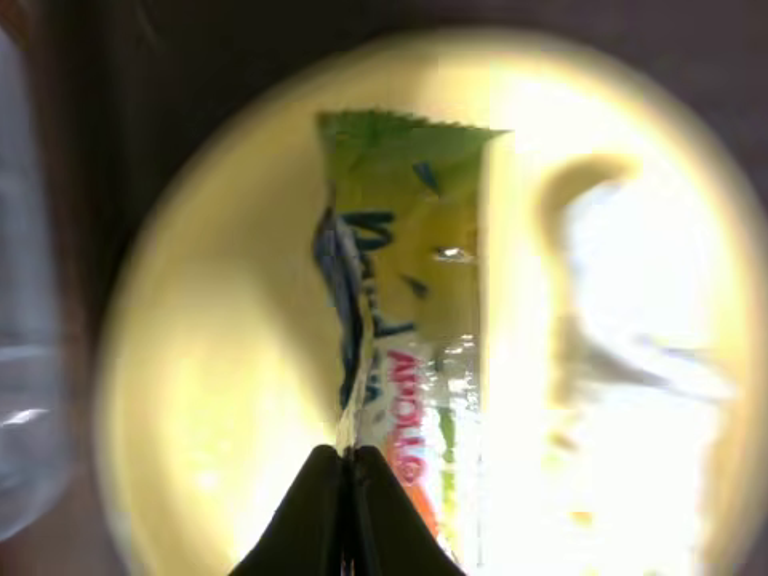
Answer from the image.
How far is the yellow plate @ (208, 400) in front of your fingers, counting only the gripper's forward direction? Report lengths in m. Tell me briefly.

0.042 meters forward.

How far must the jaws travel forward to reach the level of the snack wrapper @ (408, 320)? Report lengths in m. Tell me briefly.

Estimated 0.055 meters.

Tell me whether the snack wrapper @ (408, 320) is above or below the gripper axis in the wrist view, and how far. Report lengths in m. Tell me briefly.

0.001 meters up relative to the gripper axis.

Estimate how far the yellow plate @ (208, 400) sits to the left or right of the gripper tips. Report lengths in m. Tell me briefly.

My estimate is 0.035 meters left.

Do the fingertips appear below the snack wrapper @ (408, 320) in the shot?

Yes.

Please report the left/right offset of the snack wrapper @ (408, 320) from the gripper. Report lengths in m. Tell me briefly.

Roughly 0.020 meters right.

